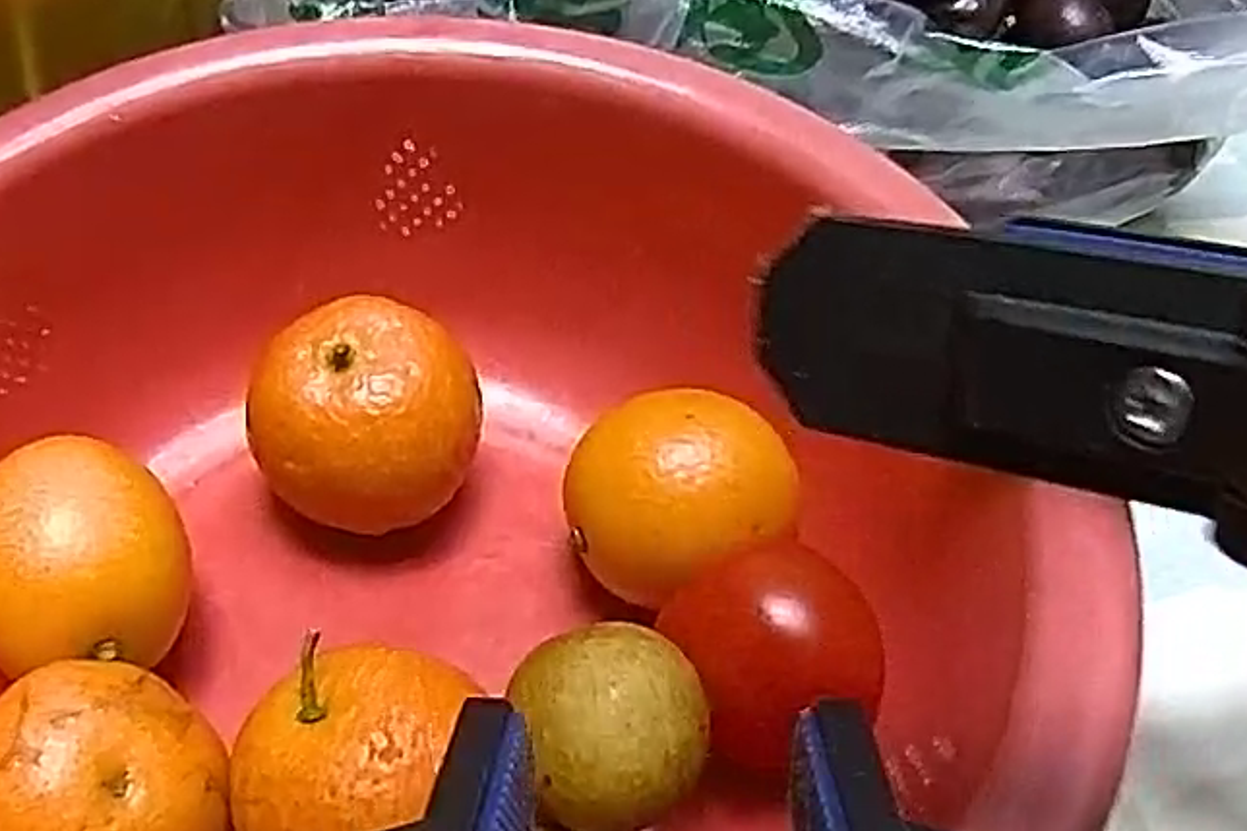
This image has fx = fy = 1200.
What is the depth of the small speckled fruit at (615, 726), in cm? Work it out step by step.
Real span ≈ 2.7 cm
Edge pixels: (587, 626), (644, 827)
Span in pixels = √((644 - 587)² + (827 - 626)²) = 209 px
Depth = focal length · real span / span in pixels = 1200 · 2.7 / 209 = 15.5 cm
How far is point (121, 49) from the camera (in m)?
0.213
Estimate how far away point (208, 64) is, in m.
0.194
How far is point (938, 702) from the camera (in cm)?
15.2
